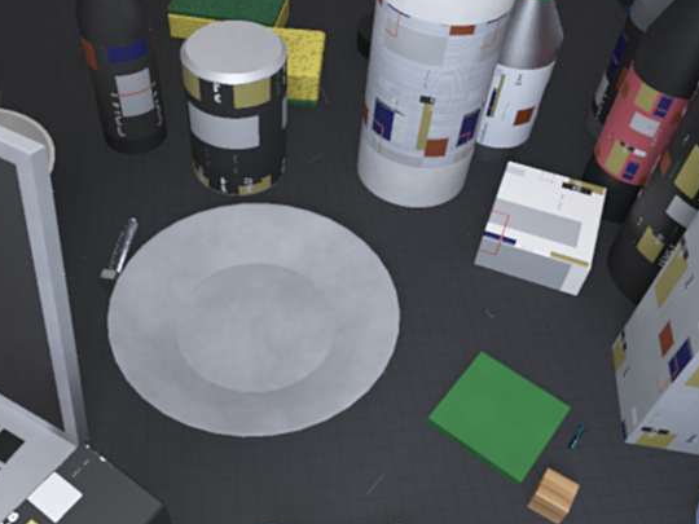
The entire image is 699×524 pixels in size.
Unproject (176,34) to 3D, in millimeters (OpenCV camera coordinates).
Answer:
(-167, -219, 684)

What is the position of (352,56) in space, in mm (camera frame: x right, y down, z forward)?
(3, -196, 688)

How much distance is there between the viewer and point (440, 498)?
40.6 cm

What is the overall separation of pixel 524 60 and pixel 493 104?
1.71 inches

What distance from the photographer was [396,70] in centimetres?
47.8

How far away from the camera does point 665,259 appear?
1.558 feet

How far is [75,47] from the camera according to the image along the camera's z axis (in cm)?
66.7

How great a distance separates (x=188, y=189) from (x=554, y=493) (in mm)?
339

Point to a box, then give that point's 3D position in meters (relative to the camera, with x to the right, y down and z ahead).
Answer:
(543, 228), at (0.135, -0.023, 0.512)

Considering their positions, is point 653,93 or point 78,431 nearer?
point 78,431

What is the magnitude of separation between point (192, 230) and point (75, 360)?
0.163 m

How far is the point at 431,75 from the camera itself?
47.0 cm

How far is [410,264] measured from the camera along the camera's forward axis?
52.0 cm

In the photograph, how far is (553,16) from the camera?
0.523 meters

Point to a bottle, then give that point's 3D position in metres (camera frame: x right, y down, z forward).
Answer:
(522, 66), at (0.125, -0.142, 0.534)

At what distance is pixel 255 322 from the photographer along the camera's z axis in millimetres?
470

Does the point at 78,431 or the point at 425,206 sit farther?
the point at 425,206

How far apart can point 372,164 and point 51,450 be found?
30.3 centimetres

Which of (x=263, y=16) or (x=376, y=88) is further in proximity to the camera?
(x=263, y=16)

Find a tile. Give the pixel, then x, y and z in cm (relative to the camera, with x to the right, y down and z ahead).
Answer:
(499,417), at (9.0, 9.4, 43.7)
